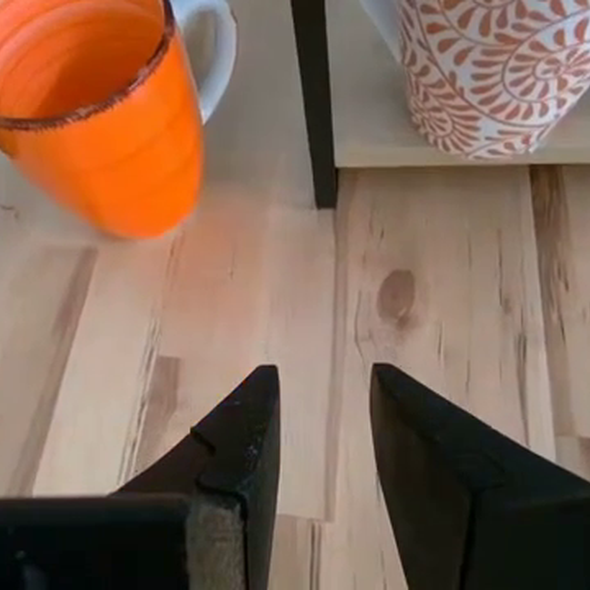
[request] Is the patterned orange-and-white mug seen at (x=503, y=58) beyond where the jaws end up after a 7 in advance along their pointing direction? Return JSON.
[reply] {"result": false}
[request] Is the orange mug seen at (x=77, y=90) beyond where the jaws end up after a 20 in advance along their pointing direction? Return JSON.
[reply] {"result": false}
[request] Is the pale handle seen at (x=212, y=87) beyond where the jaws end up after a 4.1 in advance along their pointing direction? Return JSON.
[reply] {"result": true}
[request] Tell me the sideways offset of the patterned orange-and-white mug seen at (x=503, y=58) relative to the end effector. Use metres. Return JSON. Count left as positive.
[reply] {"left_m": -0.063}
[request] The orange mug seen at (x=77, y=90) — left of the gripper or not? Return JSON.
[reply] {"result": true}
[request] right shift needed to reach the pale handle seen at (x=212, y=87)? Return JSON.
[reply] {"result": false}
